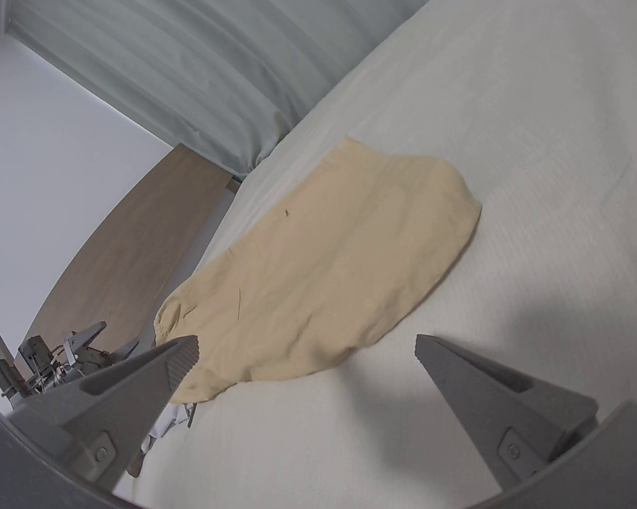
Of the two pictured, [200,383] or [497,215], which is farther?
[200,383]

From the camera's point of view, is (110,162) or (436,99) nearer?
(436,99)

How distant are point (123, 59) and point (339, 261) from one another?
5.198ft

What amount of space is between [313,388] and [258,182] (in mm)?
836

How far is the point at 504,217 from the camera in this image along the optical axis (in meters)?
0.105

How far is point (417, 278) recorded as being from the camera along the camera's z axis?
12.2cm

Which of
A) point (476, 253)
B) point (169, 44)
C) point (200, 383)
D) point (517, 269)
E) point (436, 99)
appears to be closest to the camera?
point (517, 269)

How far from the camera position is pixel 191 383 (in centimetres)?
26.7

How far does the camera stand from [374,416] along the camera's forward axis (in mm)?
114

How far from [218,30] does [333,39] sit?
53.7 centimetres

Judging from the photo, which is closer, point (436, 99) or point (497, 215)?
point (497, 215)

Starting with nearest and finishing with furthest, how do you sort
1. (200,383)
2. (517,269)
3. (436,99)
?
(517,269)
(436,99)
(200,383)

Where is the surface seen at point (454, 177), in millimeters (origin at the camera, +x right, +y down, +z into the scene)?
(77, -41, 117)

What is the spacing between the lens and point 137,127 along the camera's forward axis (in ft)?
3.449

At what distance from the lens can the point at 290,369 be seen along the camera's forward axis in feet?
0.562

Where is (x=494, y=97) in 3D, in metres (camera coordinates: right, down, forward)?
(0.149, -0.123, 0.140)

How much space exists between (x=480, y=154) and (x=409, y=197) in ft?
0.222

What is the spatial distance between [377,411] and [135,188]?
1.305 meters

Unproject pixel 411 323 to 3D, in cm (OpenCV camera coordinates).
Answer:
(5.2, 3.9, 12.6)

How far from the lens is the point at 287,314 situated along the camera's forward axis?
169 mm

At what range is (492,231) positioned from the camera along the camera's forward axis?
109 mm

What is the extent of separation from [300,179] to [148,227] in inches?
35.06

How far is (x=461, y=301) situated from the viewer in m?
0.108
